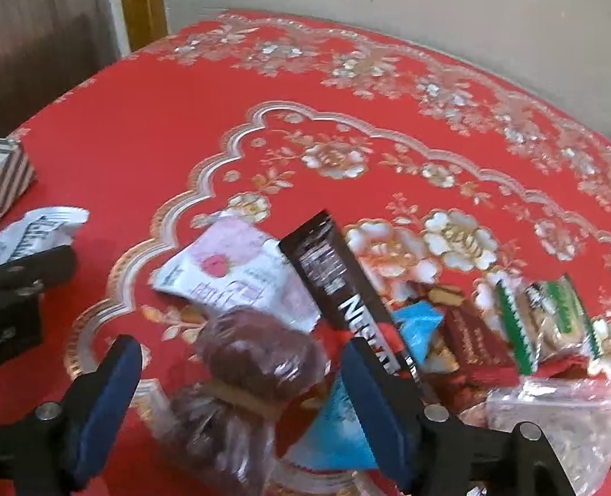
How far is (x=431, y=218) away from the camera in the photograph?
0.761 ft

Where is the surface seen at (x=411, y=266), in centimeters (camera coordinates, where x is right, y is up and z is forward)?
(6.4, -1.0, 20.5)

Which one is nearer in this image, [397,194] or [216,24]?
[397,194]

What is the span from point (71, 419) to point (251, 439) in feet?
0.217

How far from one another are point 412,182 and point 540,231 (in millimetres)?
121

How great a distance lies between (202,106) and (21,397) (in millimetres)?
270

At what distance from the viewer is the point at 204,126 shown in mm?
269

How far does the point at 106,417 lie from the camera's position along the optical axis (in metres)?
0.068

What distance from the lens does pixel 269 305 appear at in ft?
0.521

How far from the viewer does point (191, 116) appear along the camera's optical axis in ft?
0.908

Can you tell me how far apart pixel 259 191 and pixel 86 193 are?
12.3 cm

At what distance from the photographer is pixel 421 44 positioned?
49.4cm

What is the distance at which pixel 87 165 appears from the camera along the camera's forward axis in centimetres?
22.9

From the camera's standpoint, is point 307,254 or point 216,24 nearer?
point 307,254

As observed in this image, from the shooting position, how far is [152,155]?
240mm

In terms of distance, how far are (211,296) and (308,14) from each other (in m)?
0.564

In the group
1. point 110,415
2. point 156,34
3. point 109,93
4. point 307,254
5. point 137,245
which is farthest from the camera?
point 156,34

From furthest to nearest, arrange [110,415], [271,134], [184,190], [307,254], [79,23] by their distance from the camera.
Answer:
[79,23]
[271,134]
[184,190]
[307,254]
[110,415]

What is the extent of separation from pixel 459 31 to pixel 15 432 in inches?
25.59

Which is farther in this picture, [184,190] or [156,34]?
[156,34]

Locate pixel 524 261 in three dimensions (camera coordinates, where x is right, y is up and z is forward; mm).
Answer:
(162, -8, 222)

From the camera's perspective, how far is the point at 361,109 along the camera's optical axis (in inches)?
12.22

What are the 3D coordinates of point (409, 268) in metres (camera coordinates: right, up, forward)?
(0.062, -0.011, 0.203)
